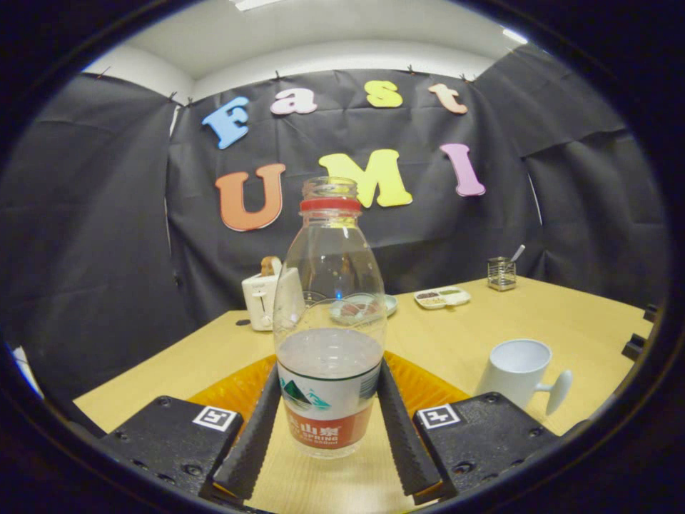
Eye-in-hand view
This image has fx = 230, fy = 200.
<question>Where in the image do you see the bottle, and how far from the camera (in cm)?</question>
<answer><330, 321>, 10.1 centimeters</answer>
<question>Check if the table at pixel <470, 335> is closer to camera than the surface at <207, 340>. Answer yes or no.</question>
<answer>yes</answer>
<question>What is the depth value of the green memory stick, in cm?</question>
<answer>no green memory stick in view</answer>
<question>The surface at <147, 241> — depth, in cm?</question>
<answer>67.6 centimeters</answer>
